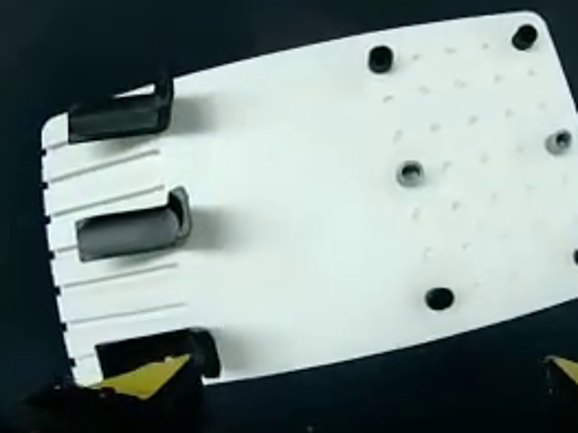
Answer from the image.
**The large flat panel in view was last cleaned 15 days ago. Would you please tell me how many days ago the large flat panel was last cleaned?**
The large flat panel was last cleaned 15 days ago.

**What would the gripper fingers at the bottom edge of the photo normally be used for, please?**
Grasping and holding objects

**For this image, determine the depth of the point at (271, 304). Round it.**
About 22 centimeters

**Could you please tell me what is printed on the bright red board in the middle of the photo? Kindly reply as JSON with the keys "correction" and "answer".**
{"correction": "The board in the middle of the photo is white, not bright red.", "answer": "No printed text can be made out on it."}

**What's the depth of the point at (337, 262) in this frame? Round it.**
About 22 centimeters

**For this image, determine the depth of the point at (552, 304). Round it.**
About 20 centimeters

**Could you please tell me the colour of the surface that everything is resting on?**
The surface is a very dark colour, close to black.

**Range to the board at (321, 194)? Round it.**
About 22 centimeters

